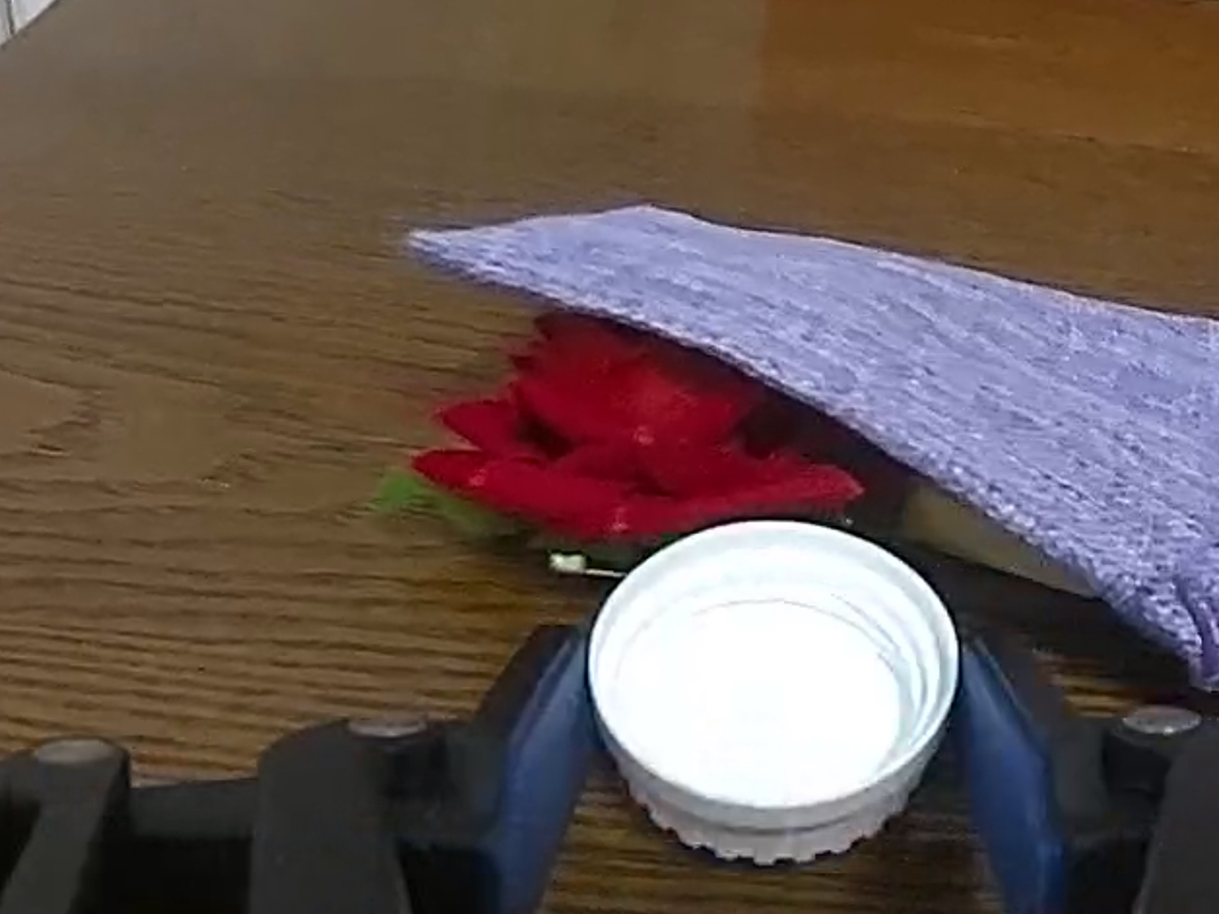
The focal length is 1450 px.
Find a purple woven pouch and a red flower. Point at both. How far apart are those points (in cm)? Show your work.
Purple woven pouch: pixel (979, 425), depth: about 18.3 cm
Red flower: pixel (610, 437), depth: about 17.4 cm
Offset in the image plane: about 4.6 cm
Depth offset = 18.3 - 17.4 = 0.9 cm
Total distance = sqrt(offset in the image plane^2 + depth offset^2) = sqrt(4.6^2 + 0.9^2) = 4.7 cm
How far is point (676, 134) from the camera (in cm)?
31.6
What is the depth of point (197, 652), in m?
0.18
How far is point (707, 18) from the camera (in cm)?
36.9
